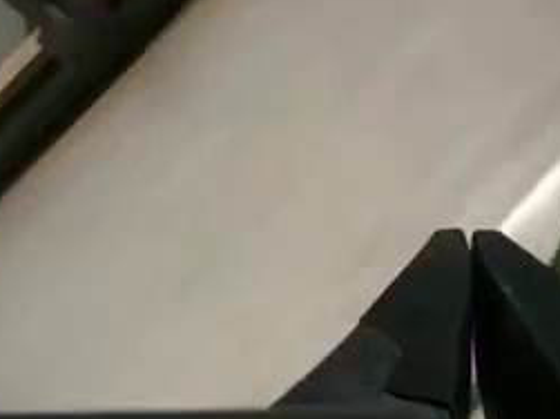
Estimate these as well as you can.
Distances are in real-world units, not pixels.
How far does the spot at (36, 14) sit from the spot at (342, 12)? approximately 0.117 metres
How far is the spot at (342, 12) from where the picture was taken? approximately 0.254 metres
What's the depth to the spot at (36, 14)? approximately 0.285 metres
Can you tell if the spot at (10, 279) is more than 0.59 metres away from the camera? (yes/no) no
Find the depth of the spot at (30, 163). approximately 0.310 metres
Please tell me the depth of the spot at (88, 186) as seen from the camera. approximately 0.297 metres
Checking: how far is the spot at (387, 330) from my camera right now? approximately 0.074 metres
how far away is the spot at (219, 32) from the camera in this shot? approximately 0.276 metres
